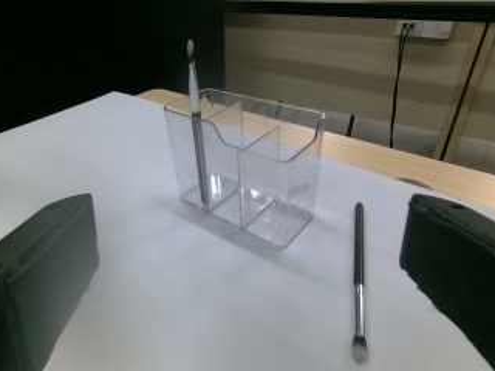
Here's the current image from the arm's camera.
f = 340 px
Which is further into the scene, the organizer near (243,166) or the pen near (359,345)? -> organizer
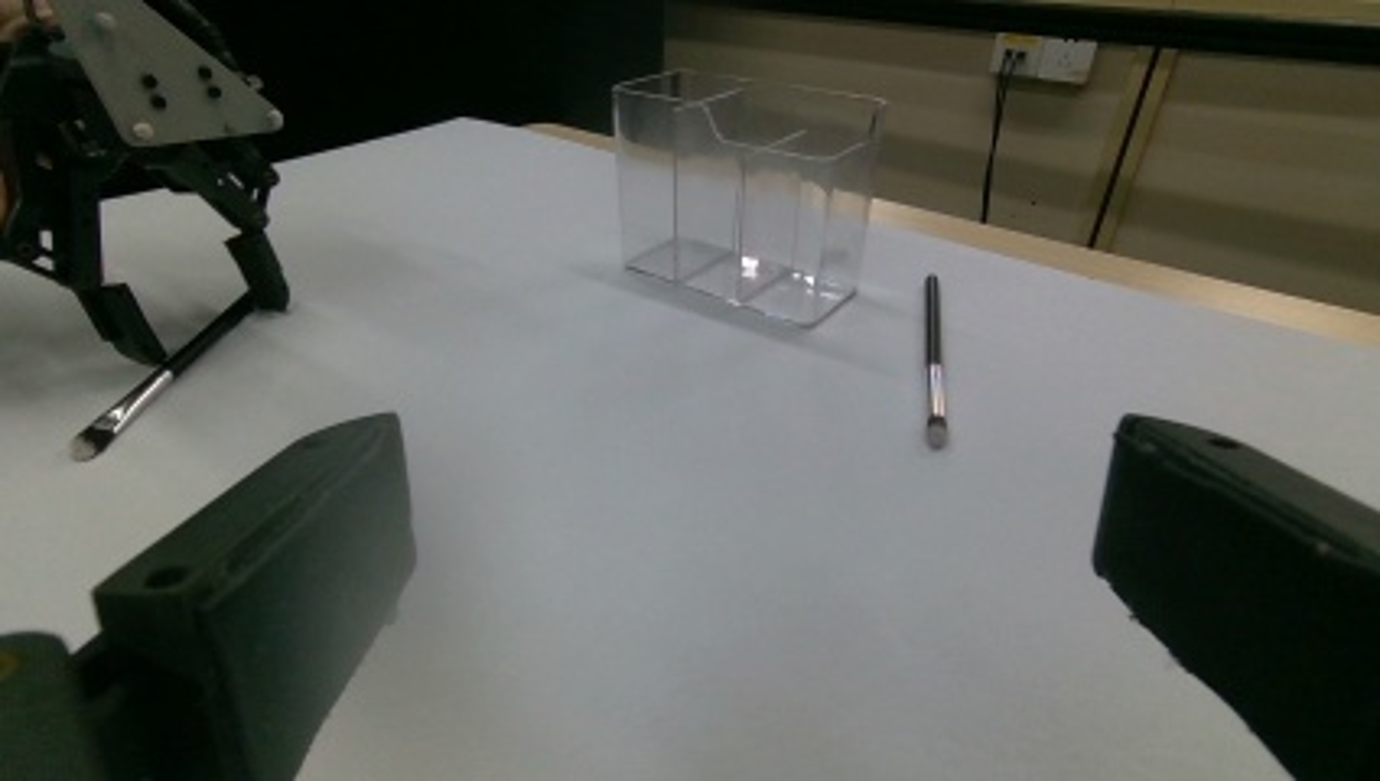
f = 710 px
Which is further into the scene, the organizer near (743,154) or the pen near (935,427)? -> organizer
